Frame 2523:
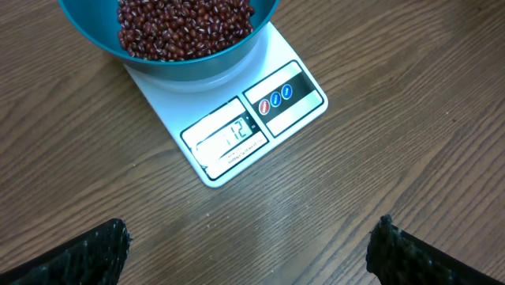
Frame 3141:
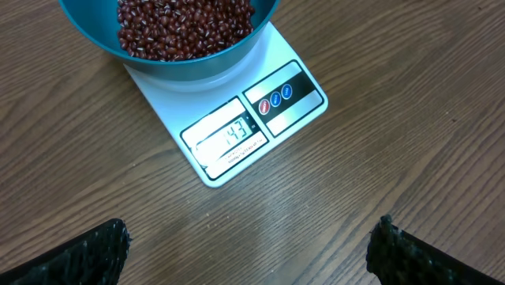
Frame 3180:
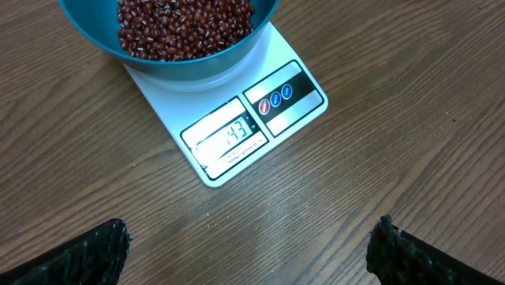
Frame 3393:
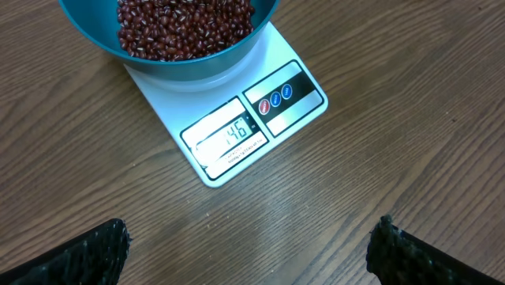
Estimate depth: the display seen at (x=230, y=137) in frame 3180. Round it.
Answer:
I'd estimate 25 cm.
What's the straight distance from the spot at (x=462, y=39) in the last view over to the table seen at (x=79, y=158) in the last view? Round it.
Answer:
It comes to 46 cm.
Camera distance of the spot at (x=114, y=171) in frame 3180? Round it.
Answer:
It's about 25 cm away.
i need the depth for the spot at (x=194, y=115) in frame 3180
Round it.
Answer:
The camera is 24 cm from the spot at (x=194, y=115) in frame 3180.
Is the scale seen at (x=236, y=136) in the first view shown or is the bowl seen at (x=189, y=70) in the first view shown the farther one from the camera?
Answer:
It's the scale.
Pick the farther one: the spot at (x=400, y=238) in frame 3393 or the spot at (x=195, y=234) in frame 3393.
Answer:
The spot at (x=195, y=234) in frame 3393 is the farther one.
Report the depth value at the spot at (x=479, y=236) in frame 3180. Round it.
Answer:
About 26 cm.
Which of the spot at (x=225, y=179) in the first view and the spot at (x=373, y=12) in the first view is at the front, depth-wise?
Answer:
The spot at (x=225, y=179) in the first view sits closer.
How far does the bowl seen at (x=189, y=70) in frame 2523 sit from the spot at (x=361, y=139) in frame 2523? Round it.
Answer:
Straight line: 19 cm.
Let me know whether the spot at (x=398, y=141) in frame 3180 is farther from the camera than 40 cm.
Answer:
Nope.
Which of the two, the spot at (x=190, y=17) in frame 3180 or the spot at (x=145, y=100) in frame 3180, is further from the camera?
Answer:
My answer is the spot at (x=145, y=100) in frame 3180.
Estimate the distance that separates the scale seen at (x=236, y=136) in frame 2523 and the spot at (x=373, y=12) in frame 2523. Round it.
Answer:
That's roughly 23 cm.
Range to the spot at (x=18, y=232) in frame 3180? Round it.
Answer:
Around 23 cm.
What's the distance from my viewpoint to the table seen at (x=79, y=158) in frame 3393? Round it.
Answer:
25 cm or so.
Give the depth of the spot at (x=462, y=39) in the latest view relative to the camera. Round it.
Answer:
31 cm from the camera.
